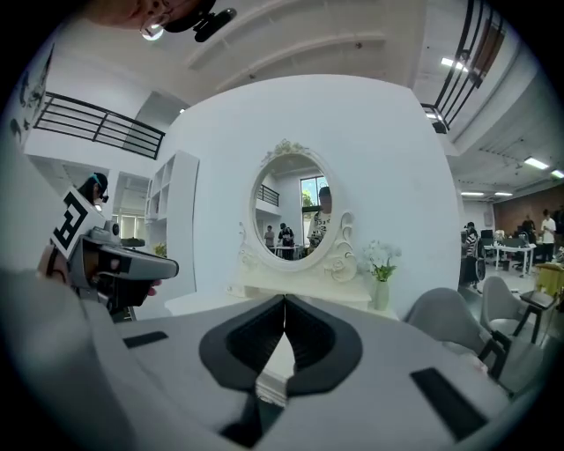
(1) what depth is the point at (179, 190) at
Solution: about 1002 millimetres
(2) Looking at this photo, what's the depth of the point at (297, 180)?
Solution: about 704 millimetres
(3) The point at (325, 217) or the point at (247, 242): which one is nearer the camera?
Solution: the point at (325, 217)
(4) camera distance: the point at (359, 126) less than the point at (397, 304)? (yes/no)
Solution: no
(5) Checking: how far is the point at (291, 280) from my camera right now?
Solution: about 645 millimetres
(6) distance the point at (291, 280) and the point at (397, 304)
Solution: about 534 millimetres
